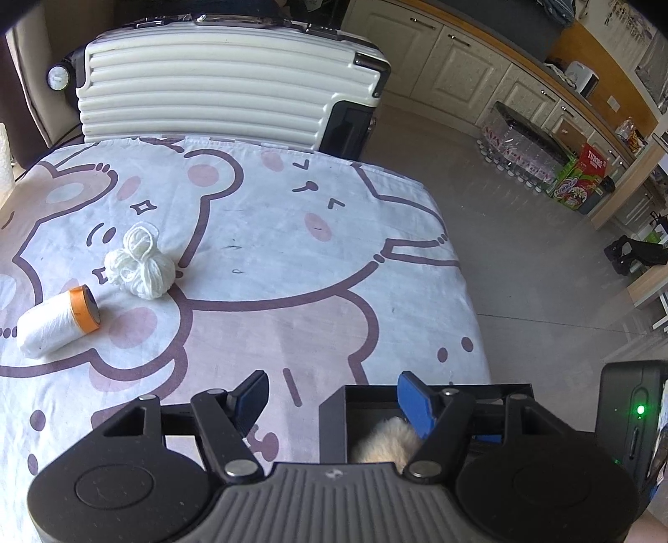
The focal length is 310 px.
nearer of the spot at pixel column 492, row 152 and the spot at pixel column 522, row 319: The spot at pixel column 522, row 319.
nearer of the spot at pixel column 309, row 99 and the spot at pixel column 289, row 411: The spot at pixel column 289, row 411.
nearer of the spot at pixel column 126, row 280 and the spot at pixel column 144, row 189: The spot at pixel column 126, row 280.
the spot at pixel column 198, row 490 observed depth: 54 mm.
